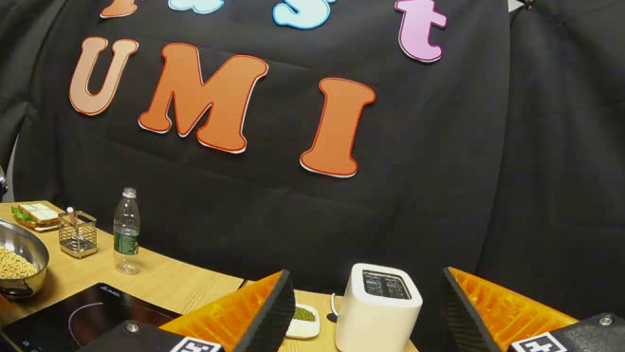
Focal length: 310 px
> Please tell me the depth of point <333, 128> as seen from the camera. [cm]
74.9 cm
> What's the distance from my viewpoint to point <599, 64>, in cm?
47.3 cm
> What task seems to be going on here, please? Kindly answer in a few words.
Preparing food with a robotic gripper
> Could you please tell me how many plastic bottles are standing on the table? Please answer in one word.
One
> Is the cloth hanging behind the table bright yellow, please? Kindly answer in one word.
No
